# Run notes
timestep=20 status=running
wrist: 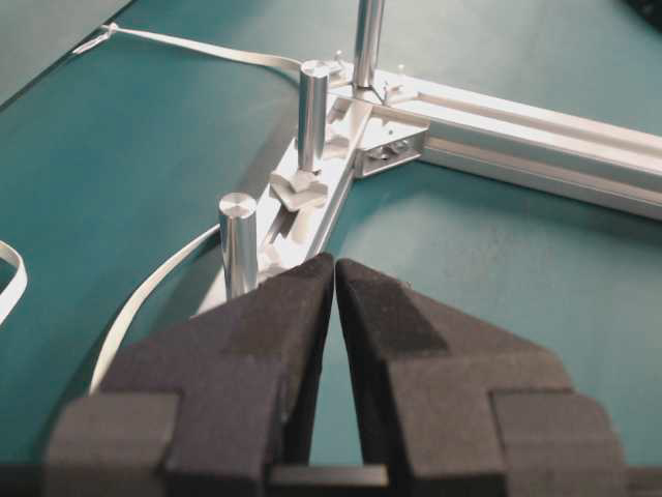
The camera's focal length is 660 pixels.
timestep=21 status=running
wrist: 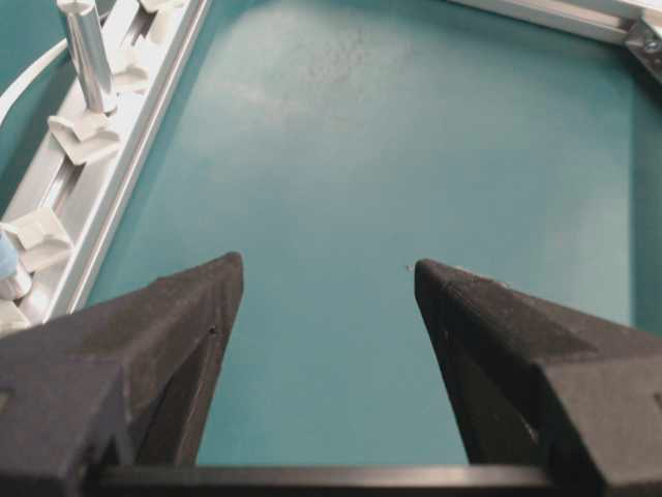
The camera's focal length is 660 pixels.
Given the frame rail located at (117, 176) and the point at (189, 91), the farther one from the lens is the point at (189, 91).
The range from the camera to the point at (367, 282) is 269 millimeters.
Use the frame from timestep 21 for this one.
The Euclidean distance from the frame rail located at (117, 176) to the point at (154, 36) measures 65 millimeters.
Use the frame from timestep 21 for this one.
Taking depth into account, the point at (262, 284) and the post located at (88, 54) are 106 millimeters apart.
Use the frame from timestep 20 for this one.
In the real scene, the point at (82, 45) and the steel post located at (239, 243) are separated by 248 millimeters, point to point.
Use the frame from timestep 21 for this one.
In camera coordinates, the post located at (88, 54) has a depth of 223 millimeters.
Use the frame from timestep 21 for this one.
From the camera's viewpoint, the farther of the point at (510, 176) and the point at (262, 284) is the point at (510, 176).
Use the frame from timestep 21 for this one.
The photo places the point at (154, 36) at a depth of 271 millimeters.
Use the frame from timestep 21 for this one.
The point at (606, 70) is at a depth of 341 millimeters.
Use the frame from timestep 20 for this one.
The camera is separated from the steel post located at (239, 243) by 213 millimeters.
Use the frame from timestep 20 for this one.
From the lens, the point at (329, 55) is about 409 millimeters away.
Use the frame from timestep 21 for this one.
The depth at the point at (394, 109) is 311 millimeters.
